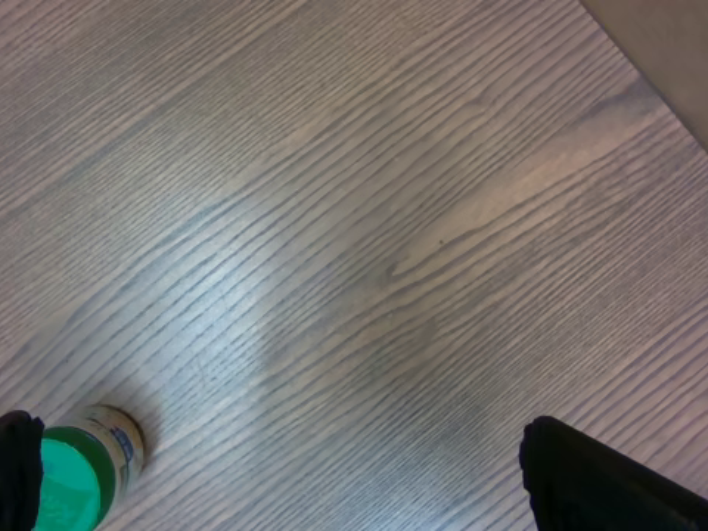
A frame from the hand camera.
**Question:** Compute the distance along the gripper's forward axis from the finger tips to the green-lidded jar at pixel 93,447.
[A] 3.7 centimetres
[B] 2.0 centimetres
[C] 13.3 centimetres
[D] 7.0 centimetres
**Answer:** [C]

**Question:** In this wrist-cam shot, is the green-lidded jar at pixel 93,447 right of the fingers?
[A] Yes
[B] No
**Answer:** [B]

